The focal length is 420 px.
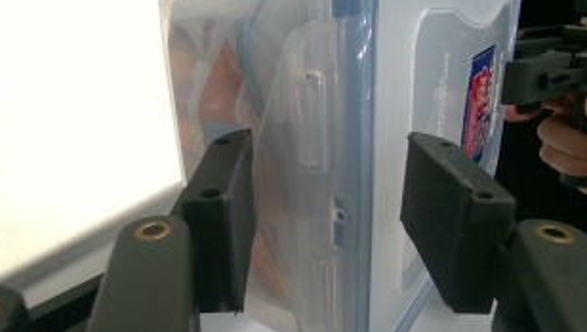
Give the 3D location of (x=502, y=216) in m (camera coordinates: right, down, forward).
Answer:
(0.041, 0.010, 0.081)

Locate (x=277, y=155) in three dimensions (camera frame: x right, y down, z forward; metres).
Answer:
(-0.005, -0.003, 0.132)

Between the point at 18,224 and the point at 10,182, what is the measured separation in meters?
0.047

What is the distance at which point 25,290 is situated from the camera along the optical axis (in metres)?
0.294

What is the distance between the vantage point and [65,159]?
1.275 feet

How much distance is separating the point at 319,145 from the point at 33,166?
349mm

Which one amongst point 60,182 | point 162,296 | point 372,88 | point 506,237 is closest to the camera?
point 162,296

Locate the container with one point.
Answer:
(395, 90)

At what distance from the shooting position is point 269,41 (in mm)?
119

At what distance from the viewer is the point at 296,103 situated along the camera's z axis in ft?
0.382

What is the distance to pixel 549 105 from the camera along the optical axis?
28.7 cm

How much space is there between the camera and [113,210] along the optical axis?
36.5 cm

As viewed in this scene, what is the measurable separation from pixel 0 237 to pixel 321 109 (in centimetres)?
31.3

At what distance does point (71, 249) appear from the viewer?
1.075 ft

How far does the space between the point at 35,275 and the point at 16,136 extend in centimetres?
15.3

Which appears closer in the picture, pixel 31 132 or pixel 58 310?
pixel 58 310

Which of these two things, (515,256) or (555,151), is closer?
(515,256)

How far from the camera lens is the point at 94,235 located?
342 mm
